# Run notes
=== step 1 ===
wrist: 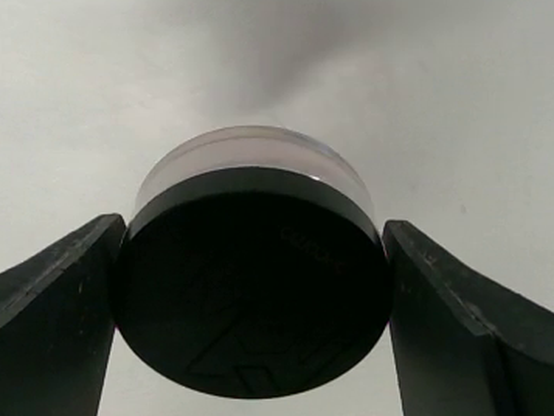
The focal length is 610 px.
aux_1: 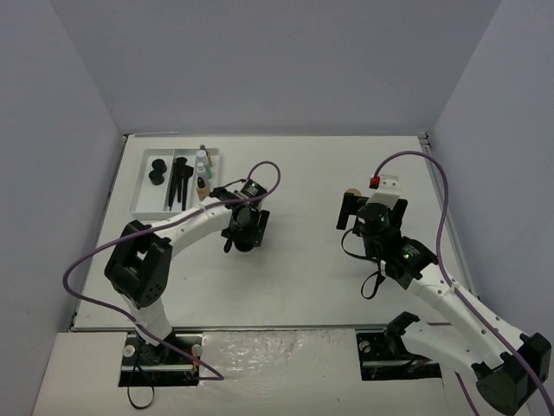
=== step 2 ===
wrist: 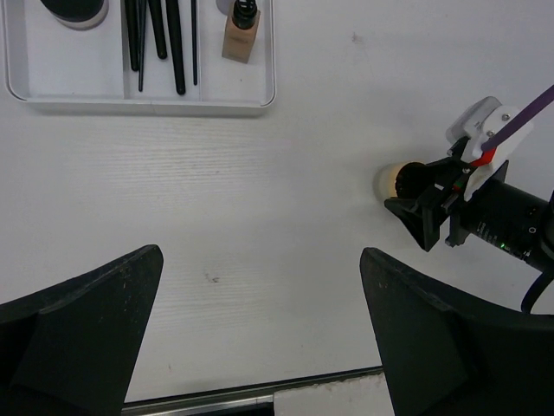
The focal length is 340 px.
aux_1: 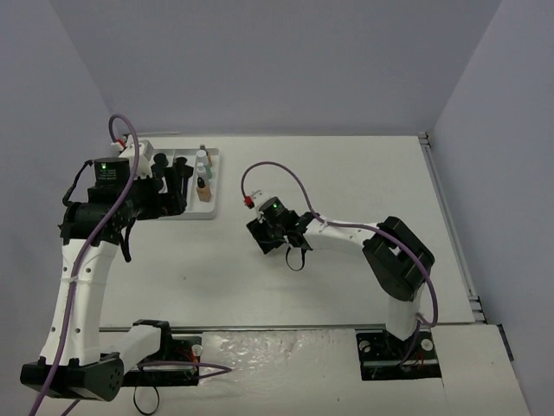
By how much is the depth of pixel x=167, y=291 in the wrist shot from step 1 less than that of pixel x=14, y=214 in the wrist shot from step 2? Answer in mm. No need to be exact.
232 mm.
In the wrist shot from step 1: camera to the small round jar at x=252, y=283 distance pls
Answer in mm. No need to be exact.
Approximately 130 mm.
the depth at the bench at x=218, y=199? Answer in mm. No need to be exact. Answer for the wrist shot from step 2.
Approximately 407 mm.
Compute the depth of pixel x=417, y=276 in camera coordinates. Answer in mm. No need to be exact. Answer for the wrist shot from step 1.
Approximately 110 mm.
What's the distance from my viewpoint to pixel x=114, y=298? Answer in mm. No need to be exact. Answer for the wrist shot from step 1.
Approximately 134 mm.
